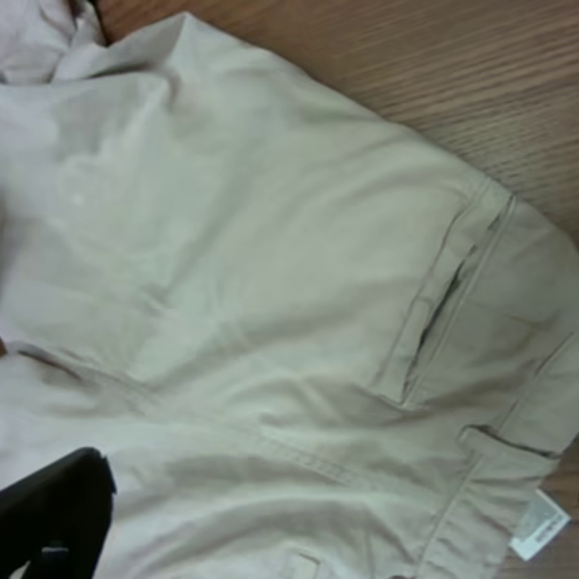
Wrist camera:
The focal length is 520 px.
The beige cloth at x=306, y=322 is how far from the camera, in inches? No need to be exact. Don't use digits.
Answer:
Twelve inches.
For the beige cloth at x=306, y=322, what's the left/right correction for the gripper, in inches? No need to be exact. Don't use digits.
Answer:
Left: one inch.
